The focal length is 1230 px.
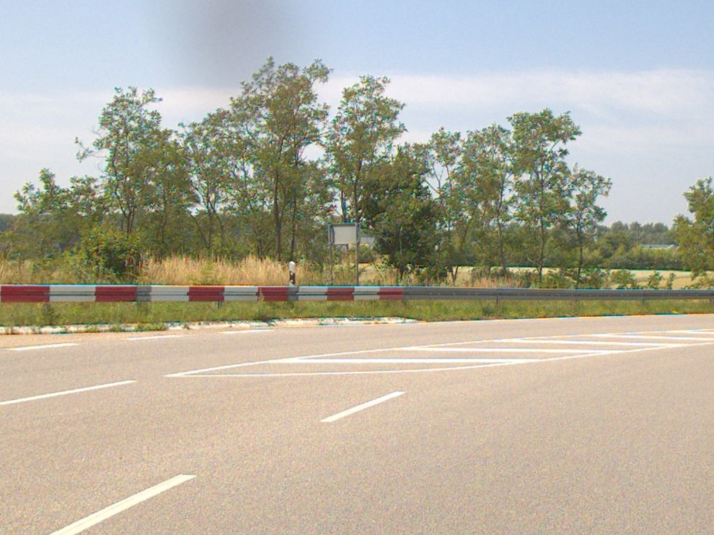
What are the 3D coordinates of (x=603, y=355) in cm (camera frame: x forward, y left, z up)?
(2342, -474, -160)

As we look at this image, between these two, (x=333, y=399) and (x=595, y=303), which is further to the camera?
(x=595, y=303)

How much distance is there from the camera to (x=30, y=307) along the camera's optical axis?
26.6 metres

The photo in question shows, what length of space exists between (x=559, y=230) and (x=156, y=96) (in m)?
16.9

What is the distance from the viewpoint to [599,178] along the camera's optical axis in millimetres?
47187

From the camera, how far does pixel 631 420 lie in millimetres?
13241

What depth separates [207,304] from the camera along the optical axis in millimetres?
27355

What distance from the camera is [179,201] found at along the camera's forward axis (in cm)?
3677

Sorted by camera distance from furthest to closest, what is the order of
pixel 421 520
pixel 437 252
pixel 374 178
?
1. pixel 437 252
2. pixel 374 178
3. pixel 421 520

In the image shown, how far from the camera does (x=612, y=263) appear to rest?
1768 inches

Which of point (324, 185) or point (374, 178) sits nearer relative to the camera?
point (374, 178)

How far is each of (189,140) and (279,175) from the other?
3238mm

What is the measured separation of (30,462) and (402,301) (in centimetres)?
2233

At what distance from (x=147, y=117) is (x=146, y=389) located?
83.6 ft

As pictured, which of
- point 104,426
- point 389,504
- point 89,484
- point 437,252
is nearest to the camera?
point 389,504

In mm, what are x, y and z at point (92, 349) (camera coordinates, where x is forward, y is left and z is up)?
(19867, 4159, -1242)

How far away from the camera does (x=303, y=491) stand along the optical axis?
8.52 metres

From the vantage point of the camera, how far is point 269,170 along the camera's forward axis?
125ft

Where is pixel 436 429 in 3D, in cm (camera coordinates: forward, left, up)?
(1215, -78, -152)

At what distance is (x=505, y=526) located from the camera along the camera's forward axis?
7.53 meters

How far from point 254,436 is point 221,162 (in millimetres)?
30642

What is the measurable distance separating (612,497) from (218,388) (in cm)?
748

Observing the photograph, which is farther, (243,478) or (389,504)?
(243,478)
